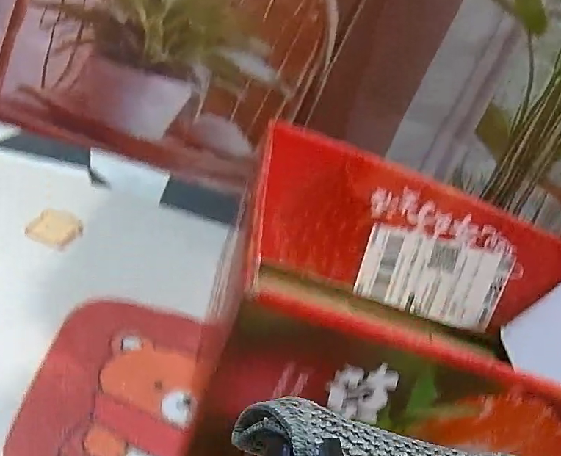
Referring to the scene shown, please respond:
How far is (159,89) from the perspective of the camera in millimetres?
652

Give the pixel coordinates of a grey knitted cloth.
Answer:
(406, 454)

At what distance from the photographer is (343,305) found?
43.3cm

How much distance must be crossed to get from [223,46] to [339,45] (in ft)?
0.437

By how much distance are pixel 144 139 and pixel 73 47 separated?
15.2 cm

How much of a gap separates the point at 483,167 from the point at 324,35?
0.258 metres

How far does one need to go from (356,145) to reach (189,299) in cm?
36.4

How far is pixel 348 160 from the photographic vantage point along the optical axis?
0.397m

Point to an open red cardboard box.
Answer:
(457,337)

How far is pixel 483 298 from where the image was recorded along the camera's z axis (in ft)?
1.445

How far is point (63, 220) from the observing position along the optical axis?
418 mm

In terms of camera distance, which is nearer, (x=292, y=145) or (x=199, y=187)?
(x=292, y=145)

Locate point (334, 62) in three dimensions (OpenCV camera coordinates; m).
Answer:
(0.061, -0.195, 0.629)

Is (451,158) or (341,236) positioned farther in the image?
(451,158)

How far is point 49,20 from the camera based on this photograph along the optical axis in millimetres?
612

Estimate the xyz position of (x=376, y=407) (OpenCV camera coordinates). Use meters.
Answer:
(0.040, 0.074, 0.219)

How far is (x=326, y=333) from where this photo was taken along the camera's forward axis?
0.203 meters

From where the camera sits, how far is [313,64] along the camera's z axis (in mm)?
632

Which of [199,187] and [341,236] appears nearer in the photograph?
[341,236]
